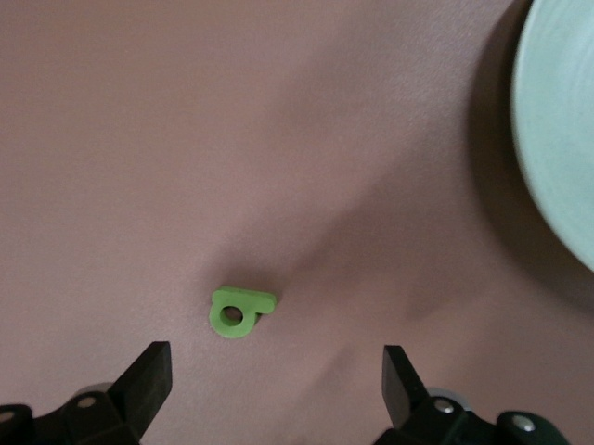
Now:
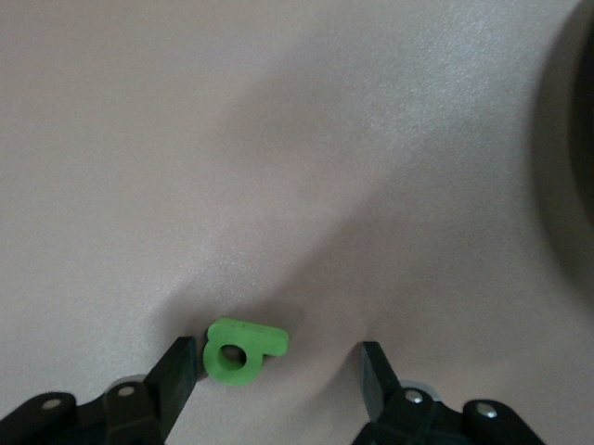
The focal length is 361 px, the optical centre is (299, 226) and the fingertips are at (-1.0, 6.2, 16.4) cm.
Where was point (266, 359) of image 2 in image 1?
[259, 316]
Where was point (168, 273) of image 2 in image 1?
[180, 252]
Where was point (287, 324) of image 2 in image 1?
[275, 289]
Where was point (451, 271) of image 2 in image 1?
[419, 250]
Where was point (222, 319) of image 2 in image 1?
[222, 286]
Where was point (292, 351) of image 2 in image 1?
[280, 311]
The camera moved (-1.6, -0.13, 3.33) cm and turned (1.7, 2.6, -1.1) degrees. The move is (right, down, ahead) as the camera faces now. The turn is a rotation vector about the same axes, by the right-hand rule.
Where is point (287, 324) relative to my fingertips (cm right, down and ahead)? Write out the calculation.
In image 1: (275, 289)
Lens distortion: small
Without the rotation = (275, 289) rotated by (-1.7, -2.6, 1.1) degrees = (257, 300)
Parallax in x = 257 - 287 = -30 px
Pixels from centre = 257 - 299 = -42 px
Depth = (focal length * move right - pixels from centre * move ahead) / parallax = (361 * (-1.6) - (-42) * 3.33) / (-30) = (-577.6 - (-139.86)) / (-30) = -437.74 / (-30) = 14.6 cm
Right of the camera = (x - centre x) * depth / focal length = (287 - 299) * 14.6 / 361 = -0.5 cm
Down from the camera = (y - centre y) * depth / focal length = (324 - 226) * 14.6 / 361 = 4.0 cm
Offset = (right, down, depth) - fingertips = (-0.5, 4.0, 14.6) - (-1.0, 6.2, 16.4) = (0.5, -2.2, -1.8) cm
Between the fingers? no
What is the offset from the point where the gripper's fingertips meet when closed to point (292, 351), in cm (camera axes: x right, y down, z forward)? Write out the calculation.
In image 1: (280, 311)
Lens distortion: small
Without the rotation = (280, 311) rotated by (-1.7, -2.6, 1.1) degrees = (262, 322)
Parallax in x = 262 - 292 = -30 px
Pixels from centre = 262 - 299 = -37 px
Depth = (focal length * move right - pixels from centre * move ahead) / parallax = (361 * (-1.6) - (-37) * 3.33) / (-30) = (-577.6 - (-123.21)) / (-30) = -454.39 / (-30) = 15.1 cm
Right of the camera = (x - centre x) * depth / focal length = (292 - 299) * 15.1 / 361 = -0.3 cm
Down from the camera = (y - centre y) * depth / focal length = (351 - 226) * 15.1 / 361 = 5.2 cm
Offset = (right, down, depth) - fingertips = (-0.3, 5.2, 15.1) - (-1.0, 6.2, 16.4) = (0.7, -1.0, -1.3) cm
Between the fingers? maybe
